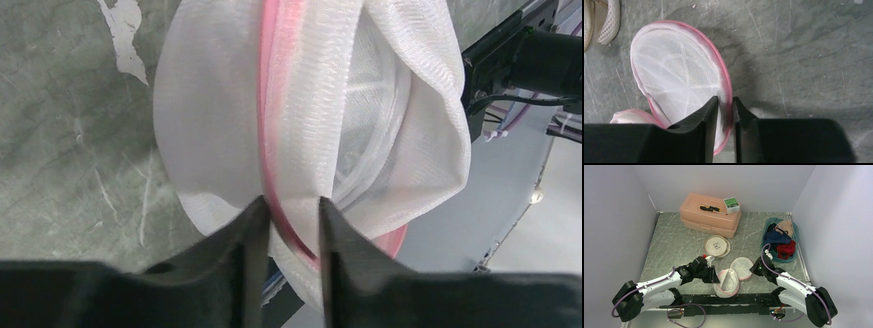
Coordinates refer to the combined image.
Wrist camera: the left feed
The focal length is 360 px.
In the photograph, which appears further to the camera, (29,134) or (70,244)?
(70,244)

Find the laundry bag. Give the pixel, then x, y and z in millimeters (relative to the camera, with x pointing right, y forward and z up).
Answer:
(206, 125), at (-33, 142, 15)

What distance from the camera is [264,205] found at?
0.436 ft

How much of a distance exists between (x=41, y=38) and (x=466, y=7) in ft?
1.004

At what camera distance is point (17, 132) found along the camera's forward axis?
0.132m

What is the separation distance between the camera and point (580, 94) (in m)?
0.320

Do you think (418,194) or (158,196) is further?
(418,194)

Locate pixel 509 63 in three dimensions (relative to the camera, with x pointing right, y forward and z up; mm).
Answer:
(233, 365, 108)

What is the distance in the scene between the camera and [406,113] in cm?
22.5

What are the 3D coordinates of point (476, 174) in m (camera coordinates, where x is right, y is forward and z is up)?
(0.251, 0.471, -0.015)

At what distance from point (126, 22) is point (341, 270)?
0.126m

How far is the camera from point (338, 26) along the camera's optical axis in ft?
0.403

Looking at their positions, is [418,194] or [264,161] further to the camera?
[418,194]

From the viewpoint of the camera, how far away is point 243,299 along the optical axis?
90 millimetres

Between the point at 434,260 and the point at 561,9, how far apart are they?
38.0cm

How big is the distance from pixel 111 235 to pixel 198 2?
4.46 inches

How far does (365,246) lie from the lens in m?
0.092

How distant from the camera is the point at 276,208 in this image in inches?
5.31
